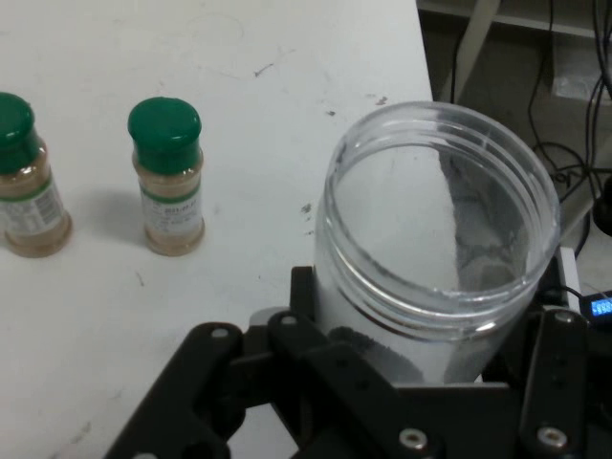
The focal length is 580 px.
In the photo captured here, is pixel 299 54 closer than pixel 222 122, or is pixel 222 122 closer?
pixel 222 122

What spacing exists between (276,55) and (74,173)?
0.194m

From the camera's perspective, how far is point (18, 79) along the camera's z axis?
0.431m

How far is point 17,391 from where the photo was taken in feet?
1.009

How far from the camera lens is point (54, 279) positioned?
346mm

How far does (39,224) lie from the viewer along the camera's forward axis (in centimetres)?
32.9

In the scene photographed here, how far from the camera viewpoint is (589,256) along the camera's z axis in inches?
41.77

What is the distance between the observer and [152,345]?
33.1cm

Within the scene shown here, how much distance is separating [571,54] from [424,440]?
1.373 meters

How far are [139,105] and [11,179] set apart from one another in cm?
7.4

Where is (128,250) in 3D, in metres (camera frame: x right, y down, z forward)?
(-0.112, 0.013, 0.363)

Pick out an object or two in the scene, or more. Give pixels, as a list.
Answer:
- jar [431, 220]

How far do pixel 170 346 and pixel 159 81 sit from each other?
0.219 m

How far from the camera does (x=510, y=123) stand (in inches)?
48.48

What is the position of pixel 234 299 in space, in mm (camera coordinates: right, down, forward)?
(-44, 44, 354)

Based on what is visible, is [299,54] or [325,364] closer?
[325,364]

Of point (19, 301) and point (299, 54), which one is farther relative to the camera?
point (299, 54)

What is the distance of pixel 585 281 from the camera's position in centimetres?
103.1
